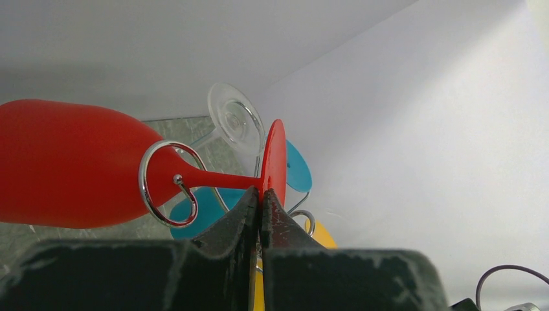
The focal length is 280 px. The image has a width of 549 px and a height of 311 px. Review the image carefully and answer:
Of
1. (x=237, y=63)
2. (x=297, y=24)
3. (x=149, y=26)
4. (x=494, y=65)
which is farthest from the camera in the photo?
(x=494, y=65)

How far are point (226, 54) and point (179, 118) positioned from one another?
297 millimetres

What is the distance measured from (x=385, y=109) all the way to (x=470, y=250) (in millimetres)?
473

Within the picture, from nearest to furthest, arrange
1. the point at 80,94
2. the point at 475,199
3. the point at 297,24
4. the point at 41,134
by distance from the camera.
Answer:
the point at 41,134 < the point at 80,94 < the point at 297,24 < the point at 475,199

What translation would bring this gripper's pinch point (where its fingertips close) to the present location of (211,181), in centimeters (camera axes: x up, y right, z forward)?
(0.4, -3.0, 1.1)

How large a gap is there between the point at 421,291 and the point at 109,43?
1.289ft

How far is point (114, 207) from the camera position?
15.2 centimetres

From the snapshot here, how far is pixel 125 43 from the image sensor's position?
1.113 ft

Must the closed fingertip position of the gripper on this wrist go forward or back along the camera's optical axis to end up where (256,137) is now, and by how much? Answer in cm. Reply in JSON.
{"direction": "forward", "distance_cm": 10.2}

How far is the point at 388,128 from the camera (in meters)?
0.801

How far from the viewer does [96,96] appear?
1.411 feet

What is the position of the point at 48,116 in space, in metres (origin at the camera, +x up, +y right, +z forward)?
(0.023, -0.127, 0.156)

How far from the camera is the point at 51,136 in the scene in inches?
5.85

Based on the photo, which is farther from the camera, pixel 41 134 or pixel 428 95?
pixel 428 95

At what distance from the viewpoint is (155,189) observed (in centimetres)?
15.7

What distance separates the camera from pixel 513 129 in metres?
0.707

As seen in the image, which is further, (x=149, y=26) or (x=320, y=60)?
(x=320, y=60)

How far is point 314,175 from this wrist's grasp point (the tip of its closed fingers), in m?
0.763

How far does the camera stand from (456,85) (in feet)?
2.382

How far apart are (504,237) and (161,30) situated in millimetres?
959

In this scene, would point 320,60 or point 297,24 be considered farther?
point 320,60

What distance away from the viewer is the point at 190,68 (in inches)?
19.61

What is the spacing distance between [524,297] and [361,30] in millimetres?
863

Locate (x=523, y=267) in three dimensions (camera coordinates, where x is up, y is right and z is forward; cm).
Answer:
(-30.1, 68.5, 75.9)

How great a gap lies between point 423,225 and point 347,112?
1.320ft

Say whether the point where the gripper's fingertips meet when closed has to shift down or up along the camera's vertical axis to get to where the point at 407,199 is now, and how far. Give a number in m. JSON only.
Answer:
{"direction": "down", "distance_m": 0.106}

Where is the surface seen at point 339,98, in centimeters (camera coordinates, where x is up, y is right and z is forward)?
(17.3, 19.5, 82.7)
